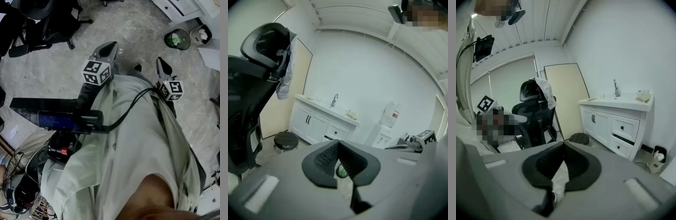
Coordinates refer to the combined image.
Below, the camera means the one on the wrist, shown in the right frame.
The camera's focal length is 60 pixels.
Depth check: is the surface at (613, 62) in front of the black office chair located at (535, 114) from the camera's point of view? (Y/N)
N.
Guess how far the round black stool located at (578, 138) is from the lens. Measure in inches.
39.8 in.
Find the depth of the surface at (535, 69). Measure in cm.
177.9 cm.
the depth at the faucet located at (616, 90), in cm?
77.1 cm.
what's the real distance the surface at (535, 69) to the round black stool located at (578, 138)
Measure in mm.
2301 mm.
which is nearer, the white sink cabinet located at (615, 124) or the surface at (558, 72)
The white sink cabinet located at (615, 124).
